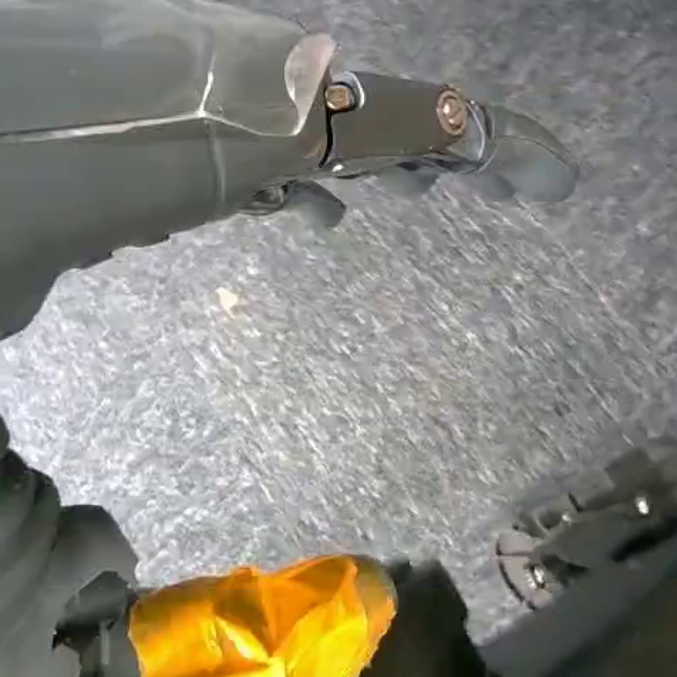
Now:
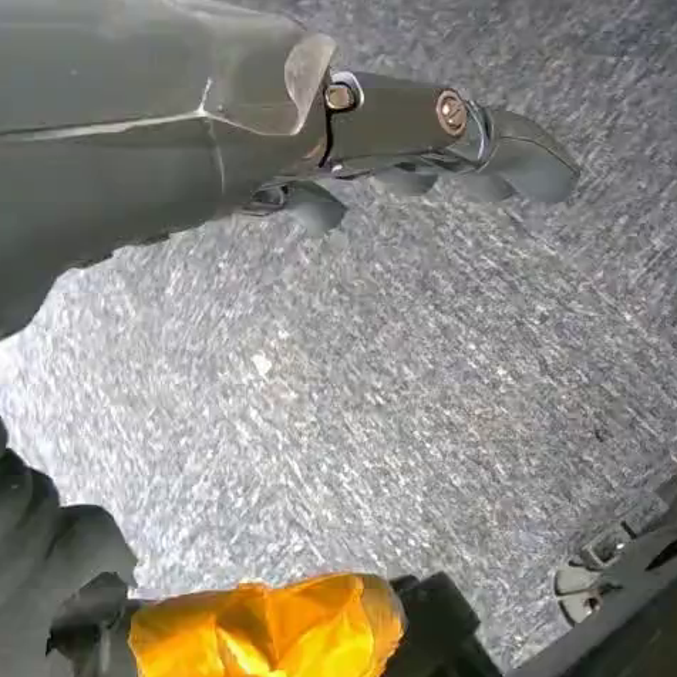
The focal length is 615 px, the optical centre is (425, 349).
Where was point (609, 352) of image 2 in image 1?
[579, 329]
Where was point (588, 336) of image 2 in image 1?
[560, 311]
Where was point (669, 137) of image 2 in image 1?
[669, 123]
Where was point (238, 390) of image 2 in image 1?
[199, 321]
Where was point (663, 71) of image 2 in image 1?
[673, 54]
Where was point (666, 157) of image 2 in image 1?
[662, 143]
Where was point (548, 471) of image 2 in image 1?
[504, 437]
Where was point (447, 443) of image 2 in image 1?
[408, 399]
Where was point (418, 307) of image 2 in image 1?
[395, 261]
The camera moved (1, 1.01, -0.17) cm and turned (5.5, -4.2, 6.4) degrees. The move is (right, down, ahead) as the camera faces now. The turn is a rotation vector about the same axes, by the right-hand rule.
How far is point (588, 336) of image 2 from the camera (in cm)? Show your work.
In image 1: (560, 311)
Lens distortion: small
With the camera's turn undone = (560, 311) rotated by (-5.5, 4.2, -6.4) degrees = (606, 352)
Parallax in x = 606 − 588 = 18 px
Pixels from centre = 606 − 425 = 181 px
Depth = (focal length × move right − pixels from centre × move ahead) / parallax = (615 × 1 − 181 × (-0.17)) / 18 = (615 − (-30.77)) / 18 = 645.77 / 18 = 35.9 cm
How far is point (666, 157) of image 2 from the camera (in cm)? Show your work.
In image 1: (662, 143)
Lens distortion: small
With the camera's turn undone = (662, 143) rotated by (-5.5, 4.2, -6.4) degrees = (686, 174)
Parallax in x = 686 − 666 = 20 px
Pixels from centre = 686 − 425 = 261 px
Depth = (focal length × move right − pixels from centre × move ahead) / parallax = (615 × 1 − 261 × (-0.17)) / 20 = (615 − (-44.37)) / 20 = 659.37 / 20 = 33.0 cm
